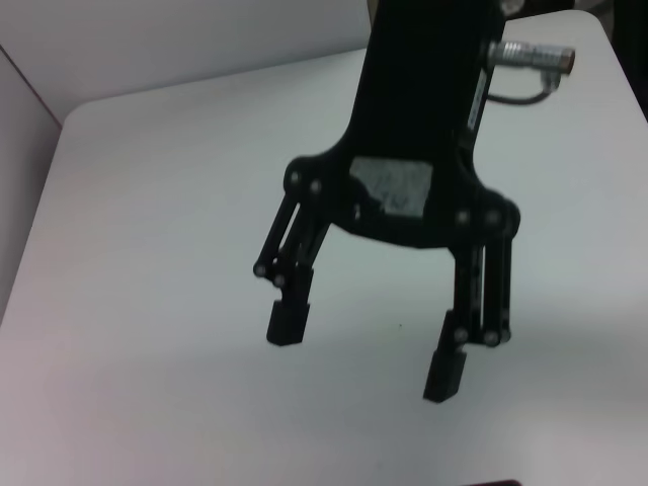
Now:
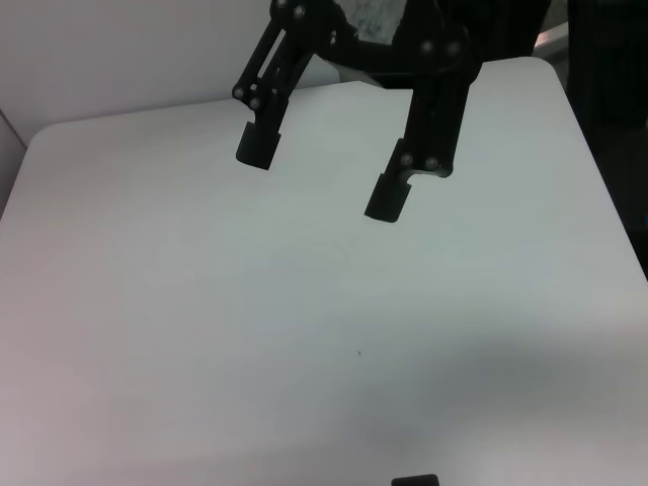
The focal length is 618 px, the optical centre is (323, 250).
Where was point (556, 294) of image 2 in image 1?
[605, 262]
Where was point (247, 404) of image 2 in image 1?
[288, 380]
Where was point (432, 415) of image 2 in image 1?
[476, 389]
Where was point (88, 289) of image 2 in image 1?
[127, 267]
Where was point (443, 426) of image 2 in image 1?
[488, 401]
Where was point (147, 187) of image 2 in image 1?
[180, 164]
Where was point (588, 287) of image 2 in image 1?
[640, 254]
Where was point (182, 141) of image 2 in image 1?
[214, 115]
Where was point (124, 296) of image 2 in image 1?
[162, 274]
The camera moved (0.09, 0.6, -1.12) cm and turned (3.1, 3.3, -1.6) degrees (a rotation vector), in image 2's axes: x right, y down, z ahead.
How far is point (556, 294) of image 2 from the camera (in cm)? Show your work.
In image 1: (605, 262)
Lens distortion: small
Without the rotation = (605, 262) rotated by (-3.1, -3.3, 1.6) degrees = (563, 302)
Disparity in y = 302 - 294 = 8 px, too small to triangulate
Depth by eye ≈ 55.4 cm
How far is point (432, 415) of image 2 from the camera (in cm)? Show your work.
In image 1: (476, 389)
Lens distortion: small
Without the rotation = (476, 389) rotated by (-3.1, -3.3, 1.6) degrees = (436, 426)
Disparity in y = 426 - 415 = 11 px
Pixels from centre = 426 - 250 = 176 px
Depth = (focal length * move down - pixels from centre * move ahead) / disparity = (618 * 0.6 - 176 * (-1.12)) / 11 = (370.8 - (-197.12)) / 11 = 567.92 / 11 = 51.6 cm
